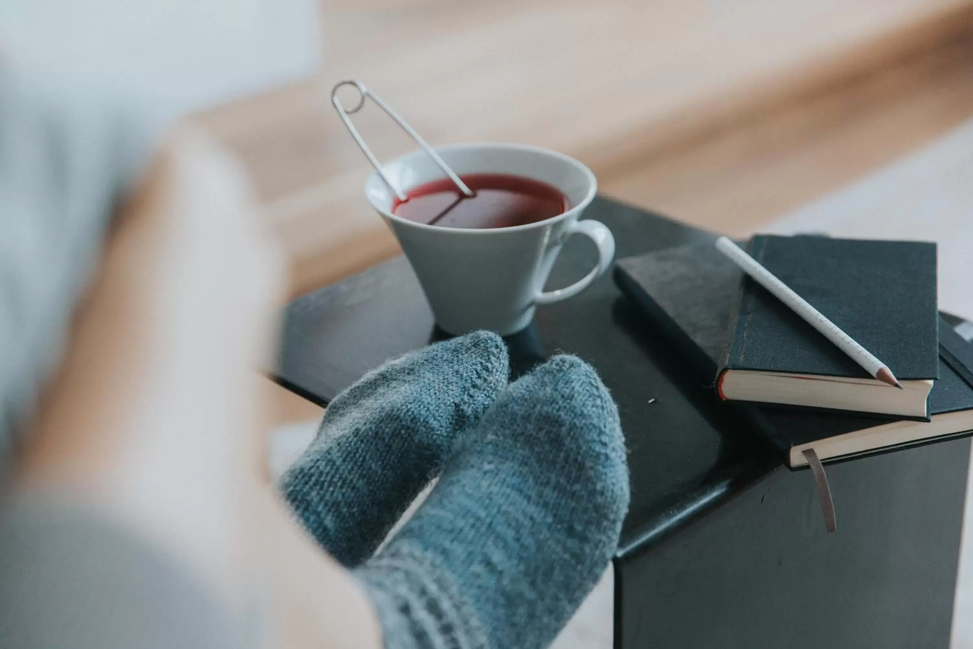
How much distance separates the camera from the white teacup located at (493,253)?
Answer:
approx. 62.7 cm
What's the camera depth reading for the spot at pixel (618,328)?
Answer:
approx. 67.9 cm
i need the depth for the white pencil located at (808,312)
Answer:
approx. 59.6 cm
